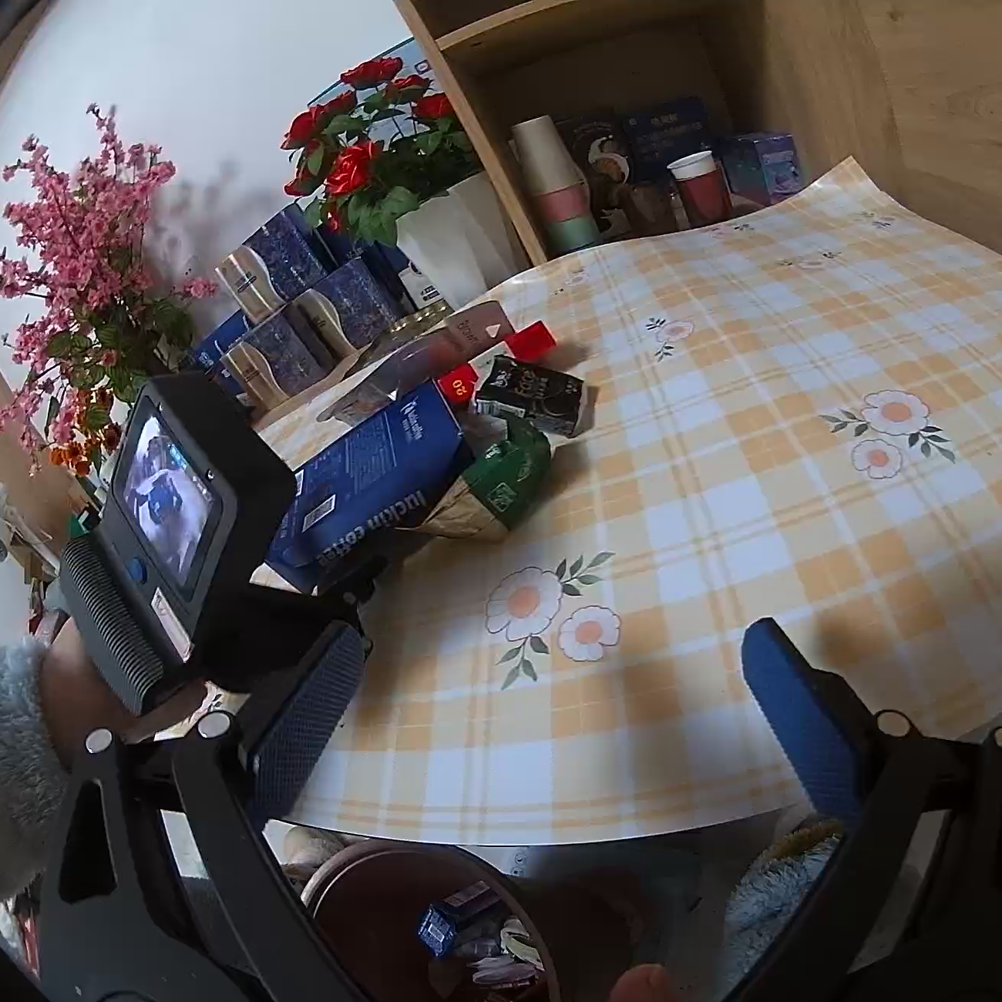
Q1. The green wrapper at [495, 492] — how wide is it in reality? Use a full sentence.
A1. Measured across, the green wrapper at [495, 492] comes to 39 mm.

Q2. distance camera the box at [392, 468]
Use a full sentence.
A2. Seen from the camera, the box at [392, 468] lies at a depth of 269 mm.

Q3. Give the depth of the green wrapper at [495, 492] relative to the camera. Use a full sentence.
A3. The distance from the camera to the green wrapper at [495, 492] is 237 mm.

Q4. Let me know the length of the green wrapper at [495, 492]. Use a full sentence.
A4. Along its longest axis, the green wrapper at [495, 492] measures 71 mm.

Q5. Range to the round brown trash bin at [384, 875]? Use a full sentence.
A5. The camera is separated from the round brown trash bin at [384, 875] by 302 mm.

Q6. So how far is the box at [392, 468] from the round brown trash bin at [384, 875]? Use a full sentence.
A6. From the box at [392, 468] to the round brown trash bin at [384, 875] it is 359 mm.

